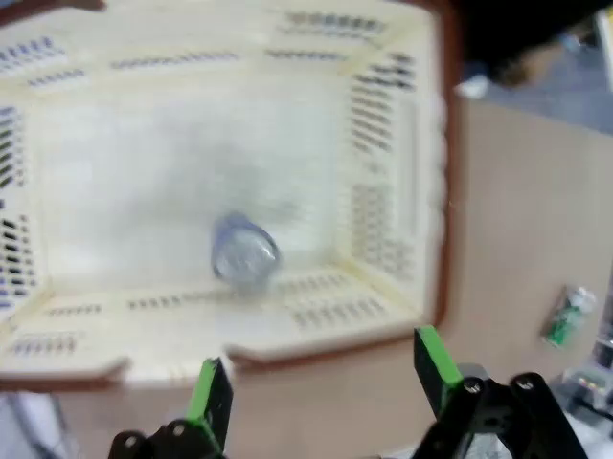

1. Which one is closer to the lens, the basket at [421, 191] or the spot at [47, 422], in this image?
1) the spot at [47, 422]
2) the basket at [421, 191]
2)
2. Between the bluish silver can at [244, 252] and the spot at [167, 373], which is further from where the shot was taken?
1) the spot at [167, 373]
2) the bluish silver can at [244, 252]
2)
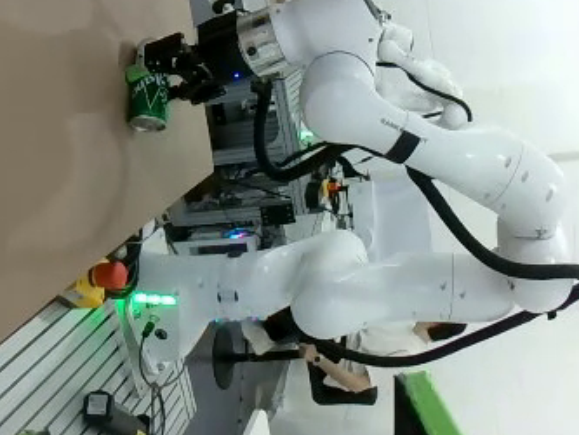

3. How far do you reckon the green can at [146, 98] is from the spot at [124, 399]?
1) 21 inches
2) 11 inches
1)
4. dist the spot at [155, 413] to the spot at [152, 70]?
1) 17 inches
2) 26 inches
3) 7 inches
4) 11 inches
2)
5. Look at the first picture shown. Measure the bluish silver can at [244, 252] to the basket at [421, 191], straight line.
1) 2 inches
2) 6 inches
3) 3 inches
2)
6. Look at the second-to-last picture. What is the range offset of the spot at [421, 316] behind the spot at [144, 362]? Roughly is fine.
2 inches
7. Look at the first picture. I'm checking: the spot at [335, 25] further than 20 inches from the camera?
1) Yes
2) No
2)
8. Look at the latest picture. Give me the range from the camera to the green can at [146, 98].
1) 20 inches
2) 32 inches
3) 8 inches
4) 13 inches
2)
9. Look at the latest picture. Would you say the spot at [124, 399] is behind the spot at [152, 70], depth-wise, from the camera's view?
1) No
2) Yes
2)
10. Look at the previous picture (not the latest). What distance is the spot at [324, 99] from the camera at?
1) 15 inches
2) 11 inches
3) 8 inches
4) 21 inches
1)
